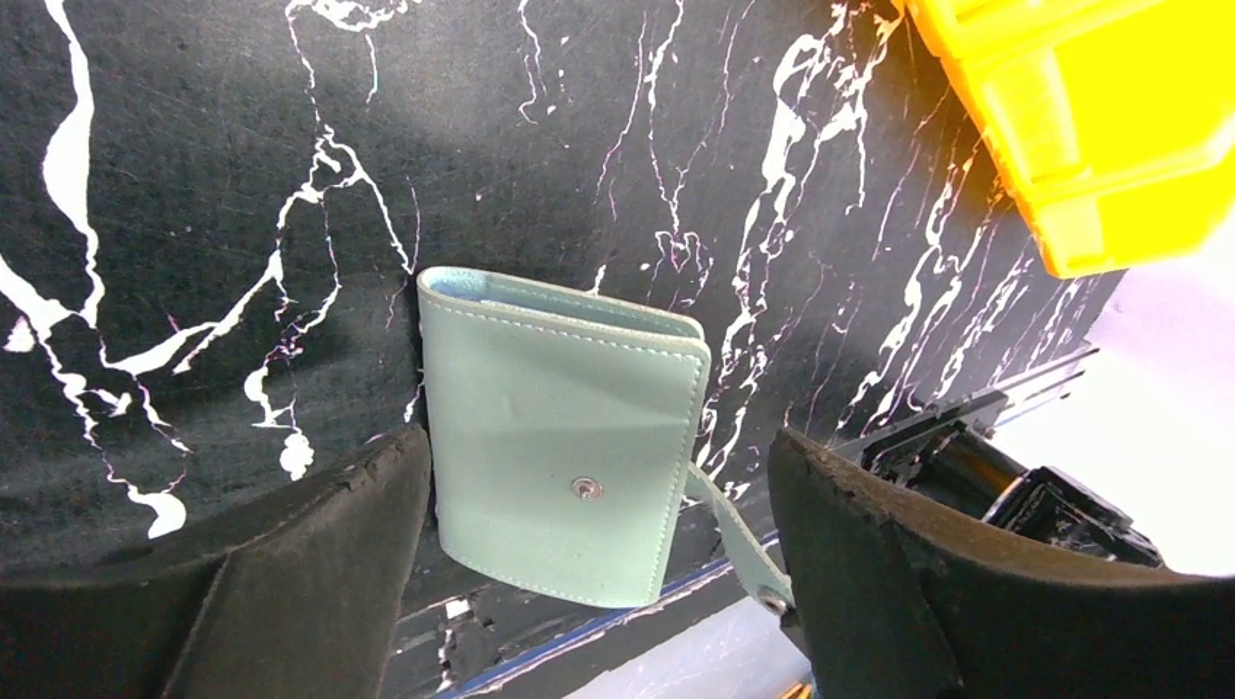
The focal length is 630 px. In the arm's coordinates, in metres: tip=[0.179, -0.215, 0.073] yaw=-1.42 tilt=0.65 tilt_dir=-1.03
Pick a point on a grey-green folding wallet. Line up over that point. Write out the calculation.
Grey-green folding wallet: at (564, 370)
Spot straight below the gripper: (553, 387)
Gap right in the picture ≈ 0.003 m
Gap up in the picture ≈ 0.005 m
Picture right, in the arm's axes = (cos(yaw), sin(yaw)) = (cos(-1.42), sin(-1.42)) = (0.150, -0.989)
Picture up, in the arm's axes = (-sin(yaw), cos(yaw)) = (0.989, 0.150)
Move = gap right × picture right + gap up × picture up = 0.003 × (0.150, -0.989) + 0.005 × (0.989, 0.150) = (0.005, -0.002) m
Target = tip + move = (0.179, -0.215) + (0.005, -0.002) = (0.184, -0.217) m
Distance to move = √(0.005² + (-0.002)²) = 0.005 m
Lined up already (within 0.02 m)? 0.005 < 0.02, so yes
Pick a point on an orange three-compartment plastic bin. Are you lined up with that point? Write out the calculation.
Orange three-compartment plastic bin: at (1091, 79)
Spot straight below the gripper: (553, 387)
Gap right in the picture ≈ 0.225 m
Gap up in the picture ≈ 0.048 m
Picture right, in the arm's axes = (cos(yaw), sin(yaw)) = (cos(-1.42), sin(-1.42)) = (0.150, -0.989)
Picture up, in the arm's axes = (-sin(yaw), cos(yaw)) = (0.989, 0.150)
Move = gap right × picture right + gap up × picture up = 0.225 × (0.150, -0.989) + 0.048 × (0.989, 0.150) = (0.081, -0.215) m
Target = tip + move = (0.179, -0.215) + (0.081, -0.215) = (0.260, -0.430) m
Distance to move = √(0.081² + (-0.215)²) = 0.230 m
Lined up (within 0.02 m)? 0.230 ≥ 0.02, so no
